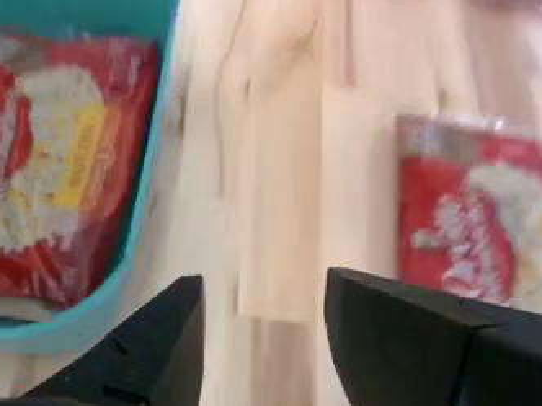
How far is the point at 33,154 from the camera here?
25.1 centimetres

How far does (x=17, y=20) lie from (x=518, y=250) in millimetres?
304

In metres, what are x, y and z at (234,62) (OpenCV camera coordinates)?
(-0.024, -0.088, 0.330)

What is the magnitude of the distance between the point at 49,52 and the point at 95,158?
7.6 centimetres

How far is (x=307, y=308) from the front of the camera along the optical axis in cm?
26.6

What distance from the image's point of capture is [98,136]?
0.26 m

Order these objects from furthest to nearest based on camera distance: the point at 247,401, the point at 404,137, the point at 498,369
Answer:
the point at 404,137 > the point at 247,401 > the point at 498,369

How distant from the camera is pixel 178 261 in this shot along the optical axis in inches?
10.52

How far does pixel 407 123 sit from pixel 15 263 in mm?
223

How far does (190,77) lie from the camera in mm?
317

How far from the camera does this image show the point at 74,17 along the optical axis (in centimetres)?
30.0

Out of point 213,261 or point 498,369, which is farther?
point 213,261

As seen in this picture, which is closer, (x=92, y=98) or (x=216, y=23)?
(x=92, y=98)

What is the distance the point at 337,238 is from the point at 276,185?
0.04m

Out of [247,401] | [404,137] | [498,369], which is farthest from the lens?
[404,137]

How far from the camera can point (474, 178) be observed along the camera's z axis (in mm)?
295

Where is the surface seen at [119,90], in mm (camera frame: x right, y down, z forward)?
(-80, -60, 273)

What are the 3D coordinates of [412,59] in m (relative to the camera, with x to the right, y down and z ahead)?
(0.089, -0.092, 0.351)

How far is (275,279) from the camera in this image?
0.27 meters

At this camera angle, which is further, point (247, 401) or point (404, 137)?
point (404, 137)

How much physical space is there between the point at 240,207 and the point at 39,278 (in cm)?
11.0

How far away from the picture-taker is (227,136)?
304 mm
